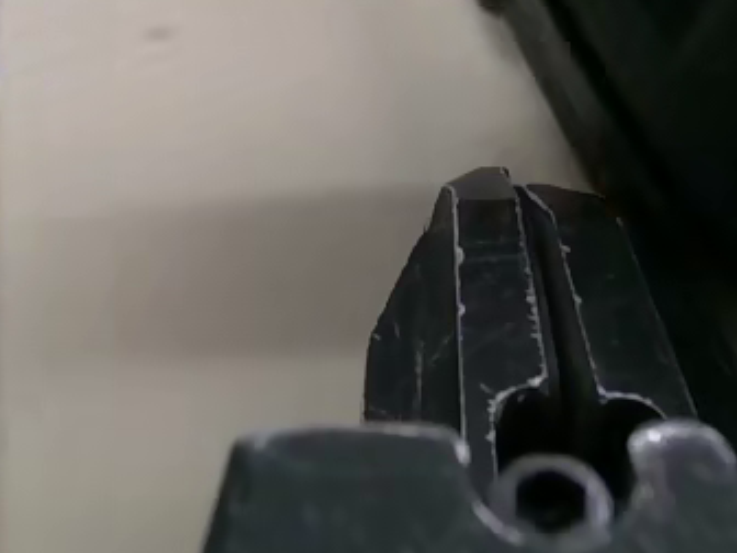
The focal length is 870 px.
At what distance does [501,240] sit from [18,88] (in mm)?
65

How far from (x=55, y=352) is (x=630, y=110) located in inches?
2.50

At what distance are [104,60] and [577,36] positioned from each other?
0.195ft

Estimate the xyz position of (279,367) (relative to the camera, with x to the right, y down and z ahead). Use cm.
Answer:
(-0.9, 0.9, 9.4)

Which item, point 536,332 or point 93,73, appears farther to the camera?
point 93,73

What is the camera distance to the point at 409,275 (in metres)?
0.079

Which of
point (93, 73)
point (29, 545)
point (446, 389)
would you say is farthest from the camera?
point (93, 73)

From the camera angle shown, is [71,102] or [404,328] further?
[71,102]

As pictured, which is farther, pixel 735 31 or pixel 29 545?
pixel 29 545

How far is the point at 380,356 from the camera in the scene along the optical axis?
0.071 meters

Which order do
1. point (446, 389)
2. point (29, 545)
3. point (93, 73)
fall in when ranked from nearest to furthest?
point (446, 389), point (29, 545), point (93, 73)

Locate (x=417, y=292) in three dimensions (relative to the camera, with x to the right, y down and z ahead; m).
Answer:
(0.004, 0.001, 0.075)

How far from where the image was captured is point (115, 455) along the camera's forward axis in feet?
0.298

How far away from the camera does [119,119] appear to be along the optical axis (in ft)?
0.354

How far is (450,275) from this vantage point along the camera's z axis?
7.4 cm

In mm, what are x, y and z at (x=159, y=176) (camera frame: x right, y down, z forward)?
(-24, -12, 105)

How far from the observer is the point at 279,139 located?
109mm

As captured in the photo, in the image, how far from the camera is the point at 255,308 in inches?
3.86

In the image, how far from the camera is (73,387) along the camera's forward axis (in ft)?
0.306

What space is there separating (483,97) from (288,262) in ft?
0.114

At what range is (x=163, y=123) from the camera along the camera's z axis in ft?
0.355

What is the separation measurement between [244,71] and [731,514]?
0.084 meters

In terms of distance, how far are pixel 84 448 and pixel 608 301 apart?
0.054 metres
